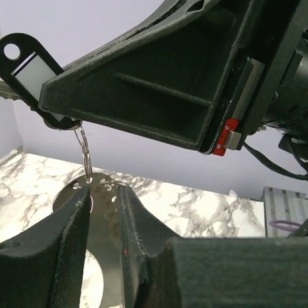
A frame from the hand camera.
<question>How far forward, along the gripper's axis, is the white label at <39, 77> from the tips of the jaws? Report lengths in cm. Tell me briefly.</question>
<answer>3.0 centimetres from the fingertips.</answer>
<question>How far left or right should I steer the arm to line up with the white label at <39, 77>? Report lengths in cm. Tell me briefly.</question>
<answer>Roughly 2.9 centimetres to the left.</answer>
